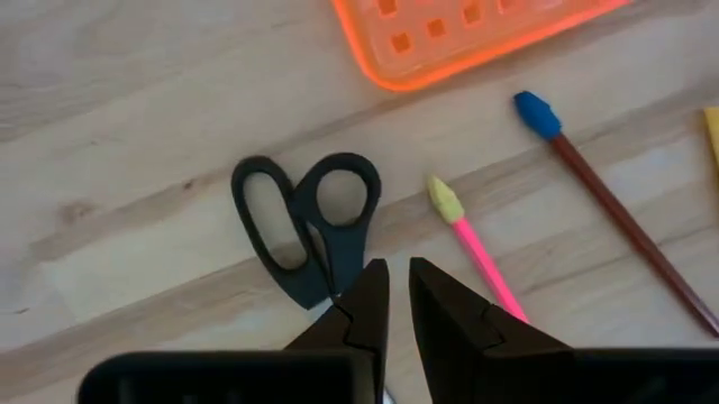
Seen from the camera, does reaching the black-handled scissors located at (303, 219) from its left put the hand between the pink pencil located at (478, 253) and the black-handled scissors located at (303, 219)?
no
If I'm facing the camera, should I look to my right or left of the black-handled scissors located at (303, 219) to find the pink pencil located at (478, 253)?
left
